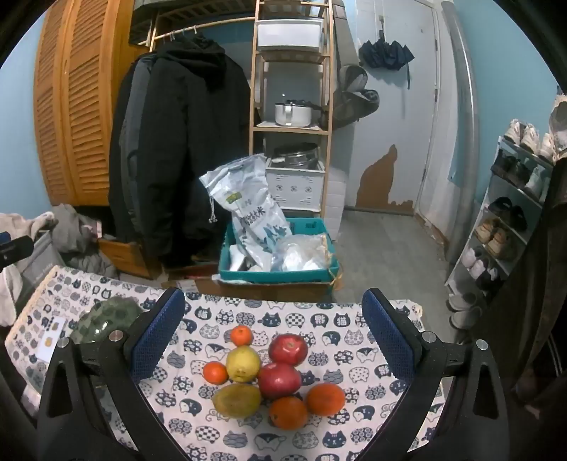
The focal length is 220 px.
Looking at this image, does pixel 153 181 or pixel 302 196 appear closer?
pixel 153 181

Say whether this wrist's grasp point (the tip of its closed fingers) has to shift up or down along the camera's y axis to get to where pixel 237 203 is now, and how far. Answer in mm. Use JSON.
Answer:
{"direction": "up", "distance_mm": 112}

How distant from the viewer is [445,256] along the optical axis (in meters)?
1.187

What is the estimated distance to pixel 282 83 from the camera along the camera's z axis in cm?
88.6

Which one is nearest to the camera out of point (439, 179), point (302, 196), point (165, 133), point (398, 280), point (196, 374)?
point (196, 374)

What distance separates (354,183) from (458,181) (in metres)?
0.858

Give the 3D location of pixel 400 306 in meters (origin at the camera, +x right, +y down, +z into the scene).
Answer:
(0.306, 0.186, 0.440)

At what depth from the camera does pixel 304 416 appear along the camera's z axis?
0.800ft

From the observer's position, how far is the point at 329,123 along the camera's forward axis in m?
0.711

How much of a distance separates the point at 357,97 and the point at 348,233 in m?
0.958

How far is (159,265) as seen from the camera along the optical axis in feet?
3.344

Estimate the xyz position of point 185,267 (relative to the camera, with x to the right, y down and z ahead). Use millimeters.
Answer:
(-402, 174, 933)

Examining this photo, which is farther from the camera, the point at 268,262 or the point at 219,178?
the point at 268,262

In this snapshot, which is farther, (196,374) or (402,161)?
(402,161)

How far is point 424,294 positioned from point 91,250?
1784mm

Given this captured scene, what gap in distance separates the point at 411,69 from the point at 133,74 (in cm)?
173.8

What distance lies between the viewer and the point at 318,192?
31.88 inches

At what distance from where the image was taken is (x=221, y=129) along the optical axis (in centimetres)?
69.6

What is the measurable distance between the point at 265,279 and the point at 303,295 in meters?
0.140

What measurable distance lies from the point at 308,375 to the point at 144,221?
25.69 inches

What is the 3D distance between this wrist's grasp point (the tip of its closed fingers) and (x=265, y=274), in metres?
0.484

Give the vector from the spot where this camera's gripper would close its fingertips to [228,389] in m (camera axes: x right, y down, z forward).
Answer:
(-0.075, 0.219, 0.148)

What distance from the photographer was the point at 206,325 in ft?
1.411

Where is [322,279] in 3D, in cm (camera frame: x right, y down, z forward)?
(14.4, 14.7, 62.5)

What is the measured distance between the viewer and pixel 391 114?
1284 mm

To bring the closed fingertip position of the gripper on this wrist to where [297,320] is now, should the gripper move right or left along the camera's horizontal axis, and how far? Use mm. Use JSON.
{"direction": "right", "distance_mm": 49}

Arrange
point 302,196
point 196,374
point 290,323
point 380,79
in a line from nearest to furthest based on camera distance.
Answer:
point 196,374 → point 290,323 → point 302,196 → point 380,79
